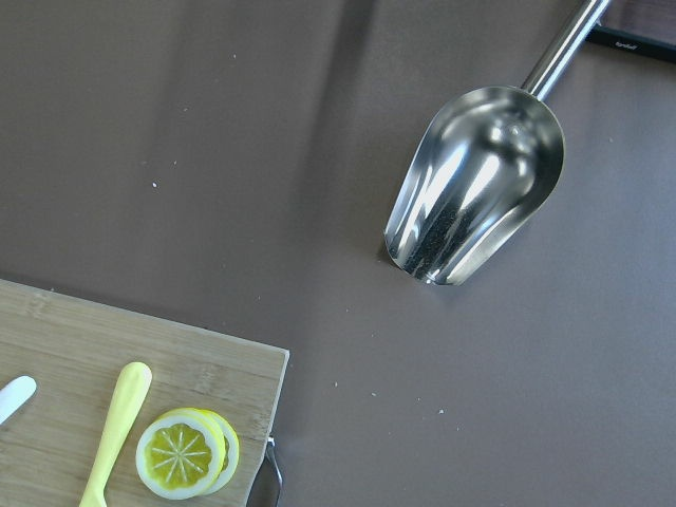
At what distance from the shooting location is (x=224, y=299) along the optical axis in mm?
371

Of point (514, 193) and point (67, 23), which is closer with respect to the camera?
point (514, 193)

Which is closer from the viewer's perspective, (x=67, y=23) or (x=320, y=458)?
(x=320, y=458)

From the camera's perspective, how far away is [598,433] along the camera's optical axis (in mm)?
362

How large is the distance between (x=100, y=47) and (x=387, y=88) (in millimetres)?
229

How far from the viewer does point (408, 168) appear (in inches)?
14.91

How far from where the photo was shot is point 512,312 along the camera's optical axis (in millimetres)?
369

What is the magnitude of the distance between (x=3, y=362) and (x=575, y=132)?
46.2cm

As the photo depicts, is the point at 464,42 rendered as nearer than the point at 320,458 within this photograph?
No

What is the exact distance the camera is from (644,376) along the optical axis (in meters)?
0.365

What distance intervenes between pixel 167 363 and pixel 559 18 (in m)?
0.403

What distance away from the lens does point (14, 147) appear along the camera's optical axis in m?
0.380

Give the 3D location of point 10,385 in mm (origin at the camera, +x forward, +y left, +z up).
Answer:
(341, 231, -94)

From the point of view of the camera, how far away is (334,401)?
1.195ft

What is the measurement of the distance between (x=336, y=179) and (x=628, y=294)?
23.9cm

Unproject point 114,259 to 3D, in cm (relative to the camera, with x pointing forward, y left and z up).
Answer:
(37.3, 17.1, -0.6)

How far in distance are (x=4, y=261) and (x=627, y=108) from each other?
1.630ft

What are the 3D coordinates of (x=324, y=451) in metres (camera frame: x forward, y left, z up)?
(0.361, 0.011, -0.148)

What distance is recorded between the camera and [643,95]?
38.2cm

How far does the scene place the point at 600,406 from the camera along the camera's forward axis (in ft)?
1.193

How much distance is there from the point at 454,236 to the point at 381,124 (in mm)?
106
